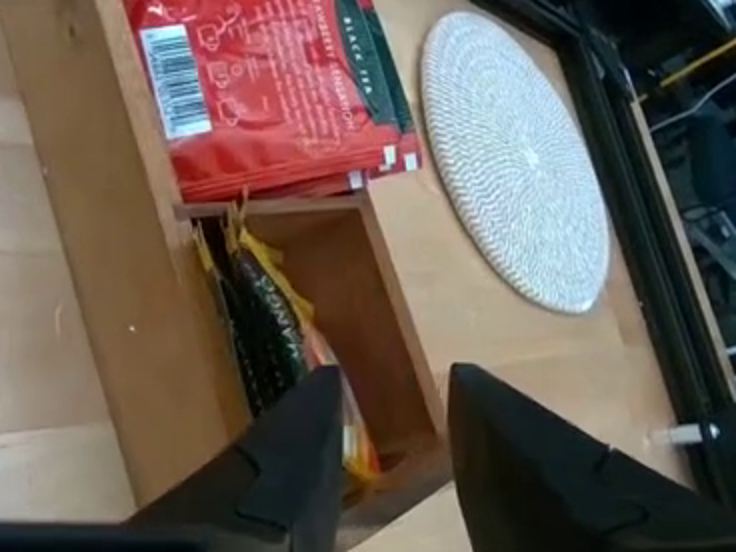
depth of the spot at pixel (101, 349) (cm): 17
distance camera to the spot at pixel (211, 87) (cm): 17
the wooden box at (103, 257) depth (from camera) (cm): 17
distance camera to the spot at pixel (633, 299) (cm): 48
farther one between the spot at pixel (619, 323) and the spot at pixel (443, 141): spot at pixel (619, 323)
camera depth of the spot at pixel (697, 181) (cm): 249
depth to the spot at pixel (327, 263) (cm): 21
